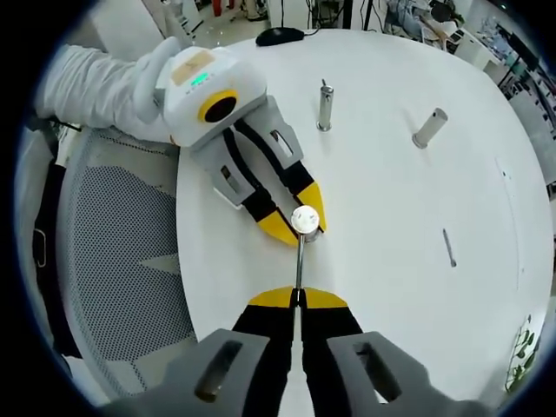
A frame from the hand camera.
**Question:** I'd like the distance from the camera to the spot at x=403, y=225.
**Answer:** about 6.8 inches

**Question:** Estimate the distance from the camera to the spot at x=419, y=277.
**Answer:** about 6.2 inches

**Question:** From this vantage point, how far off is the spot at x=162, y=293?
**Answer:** about 7.3 inches

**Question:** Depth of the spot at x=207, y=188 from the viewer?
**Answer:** about 8.1 inches

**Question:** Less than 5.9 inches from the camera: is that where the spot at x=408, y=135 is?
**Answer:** no

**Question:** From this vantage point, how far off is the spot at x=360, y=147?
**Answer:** about 7.9 inches

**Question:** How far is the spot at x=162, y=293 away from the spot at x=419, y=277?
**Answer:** about 12.6 inches

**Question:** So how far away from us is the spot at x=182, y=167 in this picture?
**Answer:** about 8.6 inches

